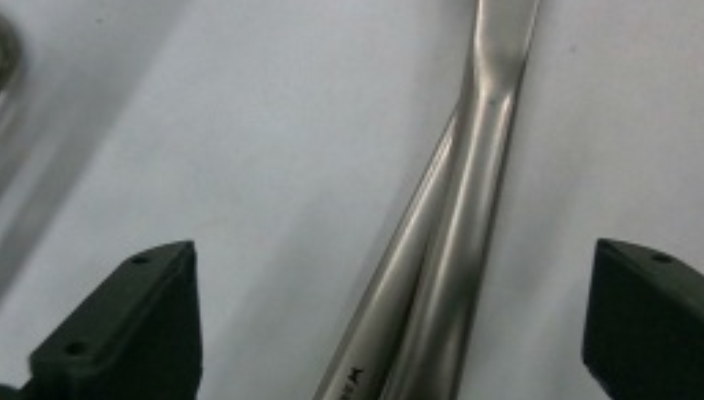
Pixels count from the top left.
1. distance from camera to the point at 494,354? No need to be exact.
Maybe 12 cm.
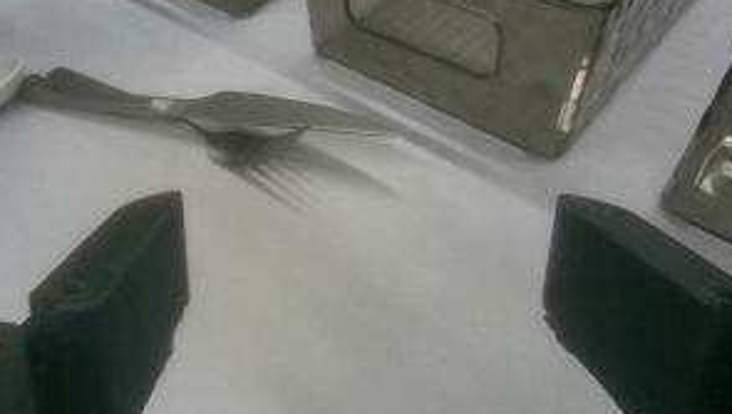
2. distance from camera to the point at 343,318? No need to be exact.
Maybe 20 cm.
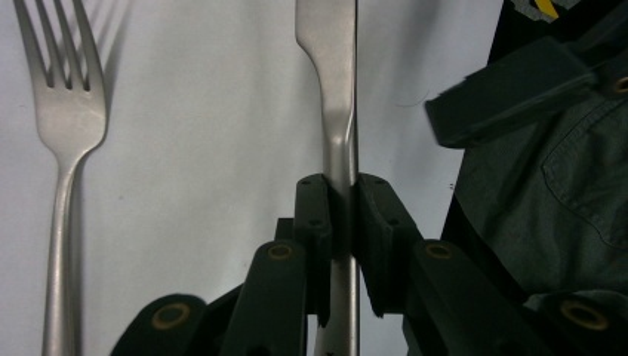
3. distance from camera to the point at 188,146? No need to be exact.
Maybe 13 cm.
